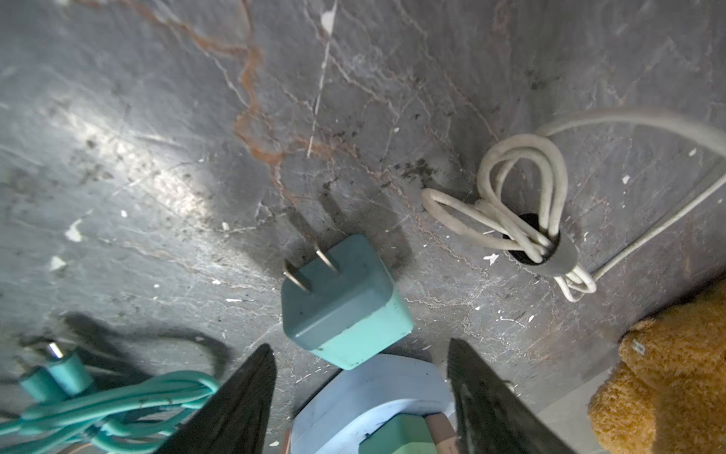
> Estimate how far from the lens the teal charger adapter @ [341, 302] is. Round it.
3 in
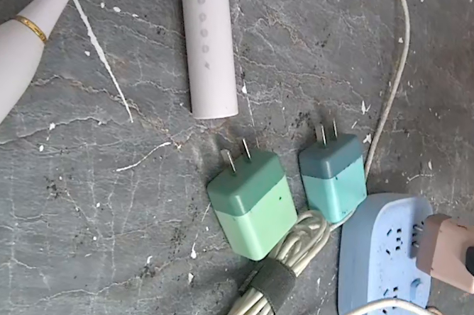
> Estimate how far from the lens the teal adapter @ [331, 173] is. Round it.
12 in
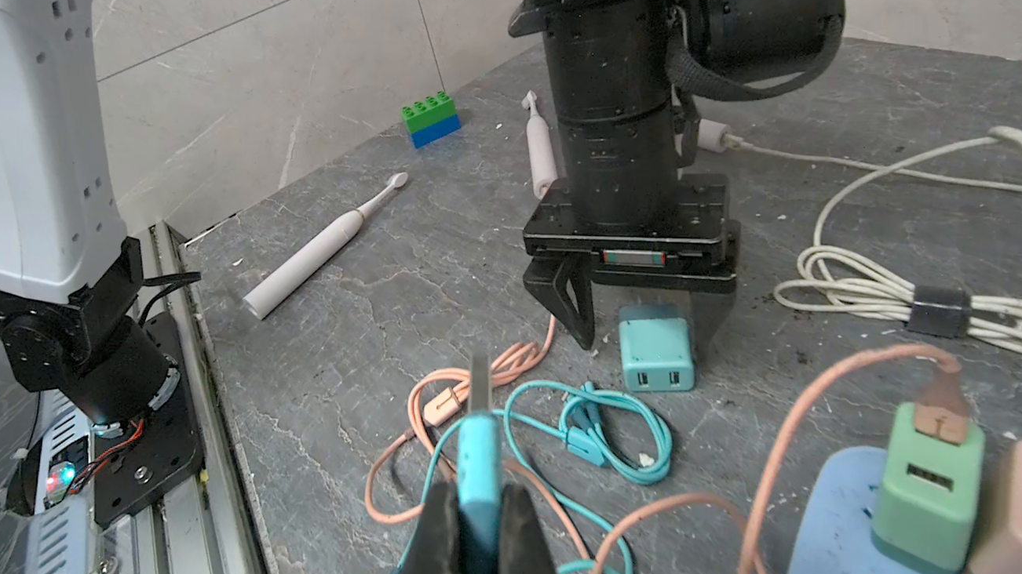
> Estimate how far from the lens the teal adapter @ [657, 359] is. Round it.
12 in
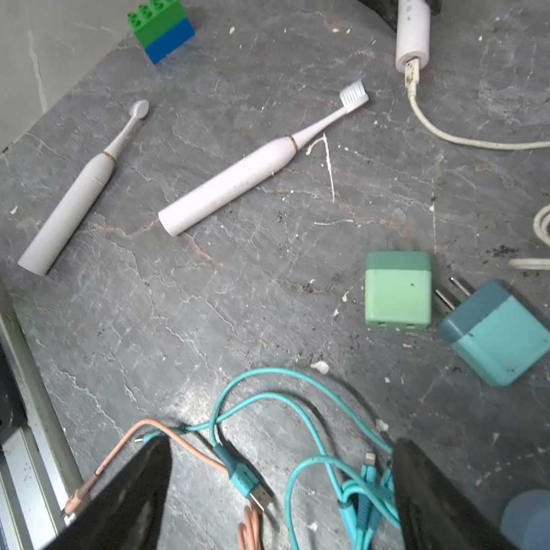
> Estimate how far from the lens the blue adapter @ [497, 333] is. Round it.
7 in
